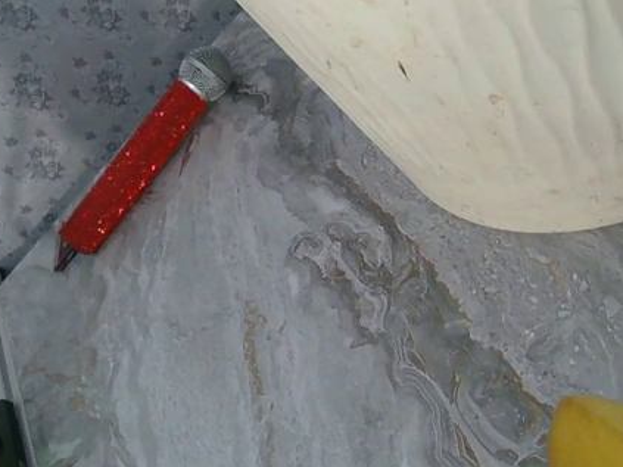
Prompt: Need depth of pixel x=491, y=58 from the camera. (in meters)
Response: 0.198 m

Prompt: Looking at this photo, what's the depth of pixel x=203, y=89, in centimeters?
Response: 52.6 cm

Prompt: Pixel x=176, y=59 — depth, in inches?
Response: 26.0 in

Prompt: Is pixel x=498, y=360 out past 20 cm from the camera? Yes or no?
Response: yes

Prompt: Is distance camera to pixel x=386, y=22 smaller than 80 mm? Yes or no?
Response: no

